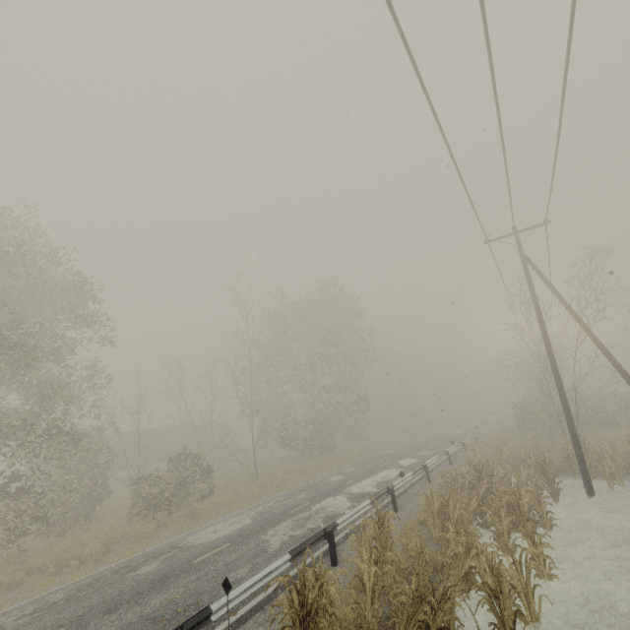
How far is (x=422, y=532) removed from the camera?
11086 millimetres

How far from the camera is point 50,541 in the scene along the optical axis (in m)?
15.1

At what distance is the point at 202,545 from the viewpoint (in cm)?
1188

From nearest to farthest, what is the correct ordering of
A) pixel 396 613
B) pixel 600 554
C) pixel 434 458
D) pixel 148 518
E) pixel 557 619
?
pixel 396 613 < pixel 557 619 < pixel 600 554 < pixel 148 518 < pixel 434 458

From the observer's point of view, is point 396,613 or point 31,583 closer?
point 396,613

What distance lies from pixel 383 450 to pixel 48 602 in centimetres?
2720

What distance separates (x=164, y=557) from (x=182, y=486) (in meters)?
10.4

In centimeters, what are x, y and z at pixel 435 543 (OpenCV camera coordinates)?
(387, 734, 1010)

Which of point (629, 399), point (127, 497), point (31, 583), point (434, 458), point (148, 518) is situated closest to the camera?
point (31, 583)

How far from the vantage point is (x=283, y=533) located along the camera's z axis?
12047 millimetres

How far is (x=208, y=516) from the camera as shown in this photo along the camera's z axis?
16.5 m

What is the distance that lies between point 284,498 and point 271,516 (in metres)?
3.28

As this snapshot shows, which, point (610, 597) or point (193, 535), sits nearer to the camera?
point (610, 597)

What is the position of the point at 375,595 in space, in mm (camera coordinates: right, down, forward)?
(1242, 5744, 6461)

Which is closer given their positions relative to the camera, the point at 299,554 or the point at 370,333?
the point at 299,554

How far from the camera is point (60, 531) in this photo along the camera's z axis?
16.2m

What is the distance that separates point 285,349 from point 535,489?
72.8 ft

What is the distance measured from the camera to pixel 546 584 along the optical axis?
306 inches

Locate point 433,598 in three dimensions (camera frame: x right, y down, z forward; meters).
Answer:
(2.20, 5.27, 5.85)

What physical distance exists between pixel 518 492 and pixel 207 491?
19178 mm

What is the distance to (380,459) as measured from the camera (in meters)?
26.1
